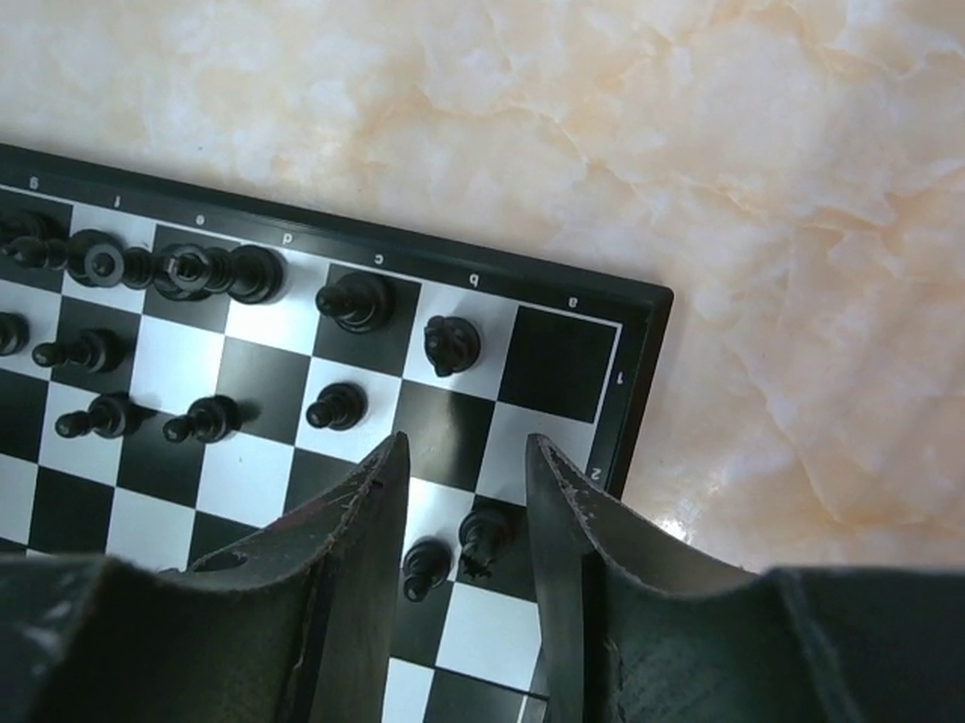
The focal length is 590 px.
Q1. Gripper shoves the black pawn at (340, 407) sideways, camera view: which way does it go, left or right?
A1. left

Q2. If this image were rotated 180 degrees, which side of the black pawn would the gripper be on, left or right?
A2. left

